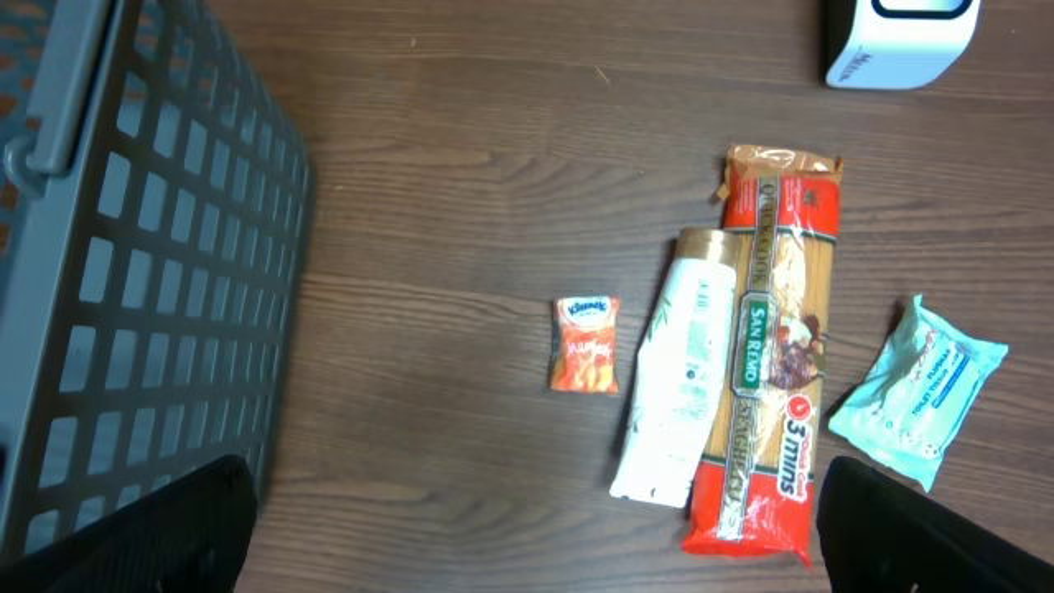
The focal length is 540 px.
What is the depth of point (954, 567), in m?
0.06
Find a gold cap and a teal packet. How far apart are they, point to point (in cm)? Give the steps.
Gold cap: pixel (704, 244), depth ~ 40.0 cm
Teal packet: pixel (898, 419), depth ~ 39.5 cm
Difference across the image ~ 19.5 cm
Depth difference = 40.0 - 39.5 = 0.5 cm
Distance = sqrt(difference across the image**2 + depth difference**2) = sqrt(19.5**2 + 0.5**2) = 19.5 cm
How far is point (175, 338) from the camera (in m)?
0.27
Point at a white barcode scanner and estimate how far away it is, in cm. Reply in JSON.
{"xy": [898, 40], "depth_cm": 39.9}
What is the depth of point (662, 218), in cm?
44.9
